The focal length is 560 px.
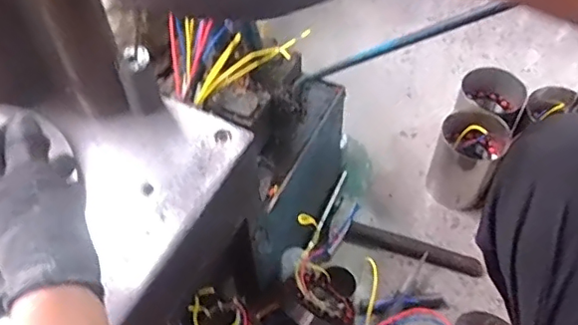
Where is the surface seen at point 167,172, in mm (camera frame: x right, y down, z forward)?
(-131, 11, 609)

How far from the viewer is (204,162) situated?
0.619 m

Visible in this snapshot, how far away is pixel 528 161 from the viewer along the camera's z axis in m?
0.580

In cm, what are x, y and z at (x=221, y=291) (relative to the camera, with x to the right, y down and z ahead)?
(-9.8, 18.8, 81.9)

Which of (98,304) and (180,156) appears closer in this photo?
(98,304)

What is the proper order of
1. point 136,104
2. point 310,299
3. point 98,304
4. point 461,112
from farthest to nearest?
point 461,112
point 310,299
point 136,104
point 98,304

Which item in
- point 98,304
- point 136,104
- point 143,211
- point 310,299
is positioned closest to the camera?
point 98,304

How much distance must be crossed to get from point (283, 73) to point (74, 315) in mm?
543

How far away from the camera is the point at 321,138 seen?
89.9cm

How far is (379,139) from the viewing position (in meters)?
1.174

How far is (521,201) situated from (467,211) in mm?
506

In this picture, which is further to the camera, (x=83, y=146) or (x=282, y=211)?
(x=282, y=211)

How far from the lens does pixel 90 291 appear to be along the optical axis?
1.228ft

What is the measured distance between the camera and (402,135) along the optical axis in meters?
1.206

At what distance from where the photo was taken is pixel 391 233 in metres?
1.040

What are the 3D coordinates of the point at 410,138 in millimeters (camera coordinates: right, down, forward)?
(258, -52, 1201)

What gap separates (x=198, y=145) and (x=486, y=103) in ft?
2.378

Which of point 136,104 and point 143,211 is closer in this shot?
point 143,211

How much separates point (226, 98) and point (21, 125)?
399 mm

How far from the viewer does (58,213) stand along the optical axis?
14.71 inches

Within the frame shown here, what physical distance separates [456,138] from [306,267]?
406 millimetres

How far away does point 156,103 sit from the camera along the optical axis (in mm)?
659

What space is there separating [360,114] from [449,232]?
0.308 metres
